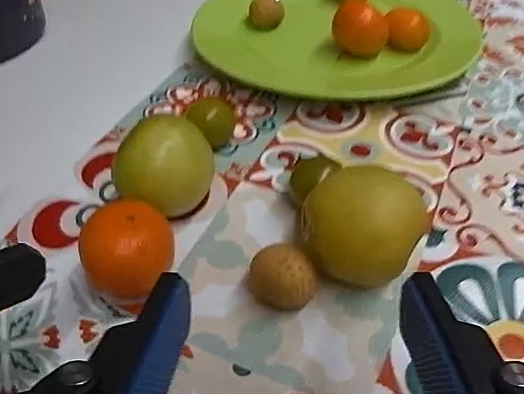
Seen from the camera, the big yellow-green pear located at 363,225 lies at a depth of 17.1 cm.
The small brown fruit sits 17.5 cm from the camera.
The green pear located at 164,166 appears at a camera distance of 19.9 cm.
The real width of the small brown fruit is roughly 2.7 cm.
